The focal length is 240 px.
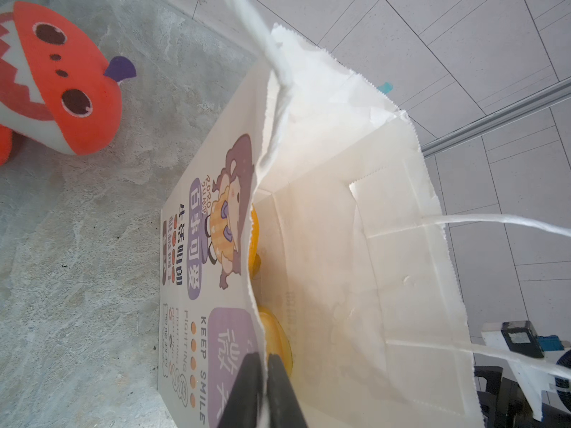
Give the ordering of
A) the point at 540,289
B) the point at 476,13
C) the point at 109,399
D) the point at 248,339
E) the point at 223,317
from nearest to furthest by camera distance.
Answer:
the point at 248,339 → the point at 223,317 → the point at 109,399 → the point at 476,13 → the point at 540,289

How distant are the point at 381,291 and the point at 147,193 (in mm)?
295

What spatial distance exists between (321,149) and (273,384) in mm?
188

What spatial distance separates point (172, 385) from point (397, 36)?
694 millimetres

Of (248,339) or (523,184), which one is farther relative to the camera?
(523,184)

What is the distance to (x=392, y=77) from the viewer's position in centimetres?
64.1

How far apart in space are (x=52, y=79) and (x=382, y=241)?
0.320m

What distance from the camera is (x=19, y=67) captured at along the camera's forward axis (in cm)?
18.2

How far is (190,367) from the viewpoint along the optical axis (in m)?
0.159

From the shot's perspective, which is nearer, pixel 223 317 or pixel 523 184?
pixel 223 317

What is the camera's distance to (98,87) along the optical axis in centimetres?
22.2

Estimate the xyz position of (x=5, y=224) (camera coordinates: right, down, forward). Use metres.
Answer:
(-0.280, 0.009, 0.213)

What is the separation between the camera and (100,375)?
0.233m

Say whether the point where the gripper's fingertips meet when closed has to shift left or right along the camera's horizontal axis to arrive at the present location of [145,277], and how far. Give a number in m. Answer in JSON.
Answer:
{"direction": "left", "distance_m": 0.165}

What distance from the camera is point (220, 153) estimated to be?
141 mm

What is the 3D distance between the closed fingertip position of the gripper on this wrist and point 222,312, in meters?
0.036

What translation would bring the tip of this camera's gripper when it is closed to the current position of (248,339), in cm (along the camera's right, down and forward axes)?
(-0.5, -0.7, 0.1)

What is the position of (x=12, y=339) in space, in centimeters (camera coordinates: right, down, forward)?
(-25.8, 11.0, 19.9)

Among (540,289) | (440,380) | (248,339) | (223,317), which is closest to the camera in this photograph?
(248,339)

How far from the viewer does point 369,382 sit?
0.669ft

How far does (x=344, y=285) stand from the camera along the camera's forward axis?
0.241m

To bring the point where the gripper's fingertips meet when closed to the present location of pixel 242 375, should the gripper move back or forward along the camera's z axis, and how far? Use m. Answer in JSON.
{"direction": "back", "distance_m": 0.019}

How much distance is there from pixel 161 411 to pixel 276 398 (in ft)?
0.962

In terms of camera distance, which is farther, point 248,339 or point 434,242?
point 434,242

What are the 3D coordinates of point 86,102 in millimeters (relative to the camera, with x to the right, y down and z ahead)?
(-190, -100, 215)

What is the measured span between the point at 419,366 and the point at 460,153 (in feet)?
2.857

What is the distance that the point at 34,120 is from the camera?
19.5cm
